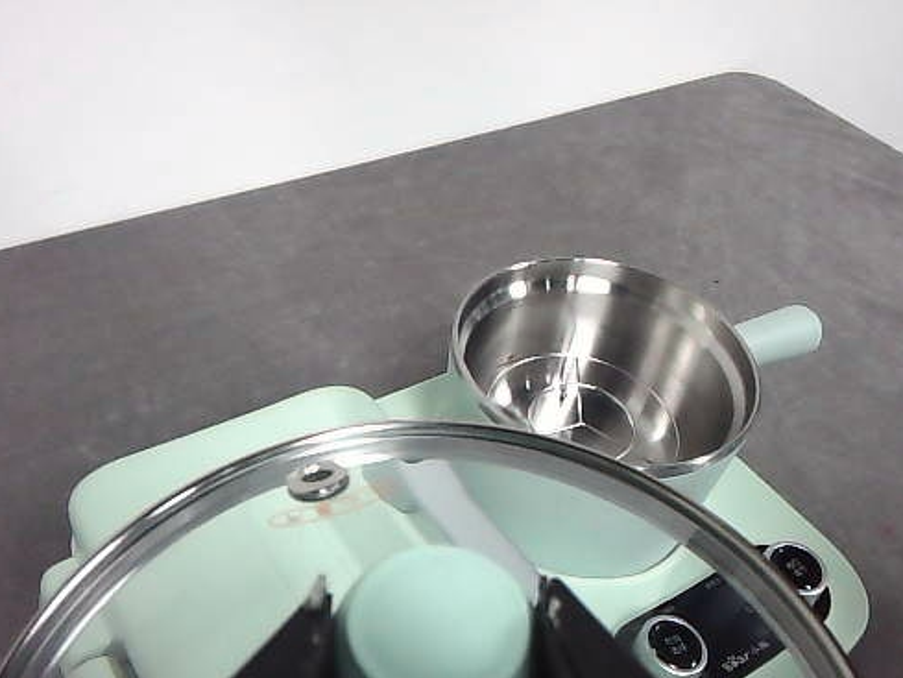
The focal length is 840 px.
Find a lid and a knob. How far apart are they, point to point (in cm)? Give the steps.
Lid: at (338, 643), depth ≈ 10.8 cm
Knob: at (671, 647), depth ≈ 39.1 cm
Difference across the image ≈ 14.5 cm
Depth difference = 39.1 - 10.8 = 28.3 cm
Total distance = sqrt(difference across the image^2 + depth difference^2) = sqrt(14.5^2 + 28.3^2) = 31.8 cm
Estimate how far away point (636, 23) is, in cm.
87.7
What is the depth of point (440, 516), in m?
0.37
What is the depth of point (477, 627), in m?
0.11
